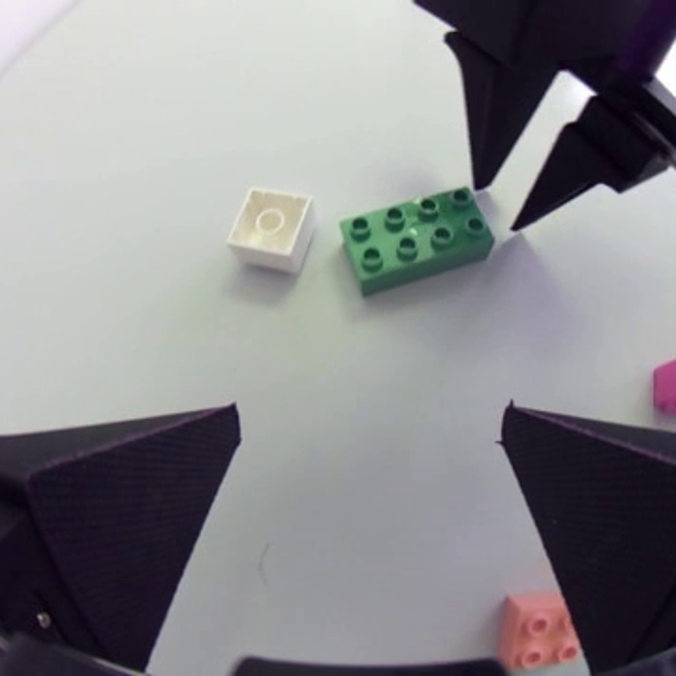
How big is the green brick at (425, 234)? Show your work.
Real span ≈ 6.2 cm
Opposite edges: (349, 259), (483, 216)
Span in the image = sqrt((483 - 349)^2 + (259 - 216)^2) = 141 px
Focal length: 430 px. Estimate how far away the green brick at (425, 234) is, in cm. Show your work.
Distance = focal length * real span / span in the image = 430 * 6.2 / 141 = 18.9 cm
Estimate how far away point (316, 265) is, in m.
0.200
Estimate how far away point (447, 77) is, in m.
0.246
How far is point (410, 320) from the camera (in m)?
0.189
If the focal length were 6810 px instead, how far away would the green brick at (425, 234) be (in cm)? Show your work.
Distance = focal length * real span / span in the image = 6810 * 6.2 / 141 = 299.4 cm
